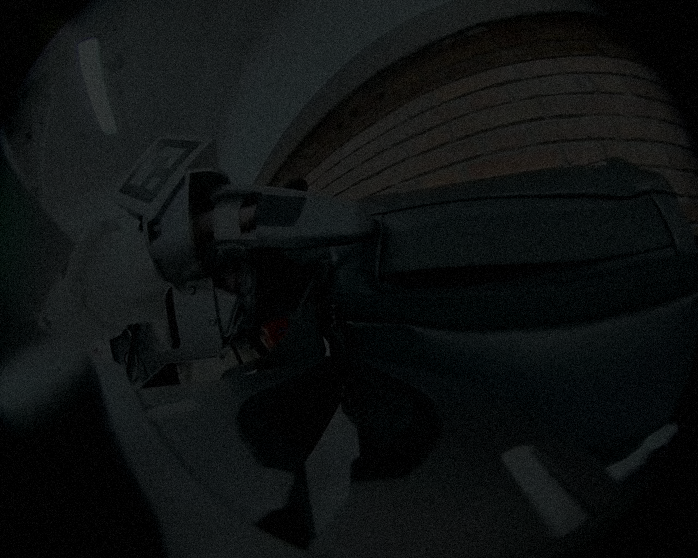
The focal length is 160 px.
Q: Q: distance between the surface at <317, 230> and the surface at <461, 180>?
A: Somewhere around 41 cm.
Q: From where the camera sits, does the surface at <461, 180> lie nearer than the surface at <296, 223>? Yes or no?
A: no
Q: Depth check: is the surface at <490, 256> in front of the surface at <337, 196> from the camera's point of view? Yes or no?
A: yes
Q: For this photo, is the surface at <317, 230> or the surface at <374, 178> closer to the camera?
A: The surface at <317, 230>, it seems.
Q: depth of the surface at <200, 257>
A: Depth: 8 cm.
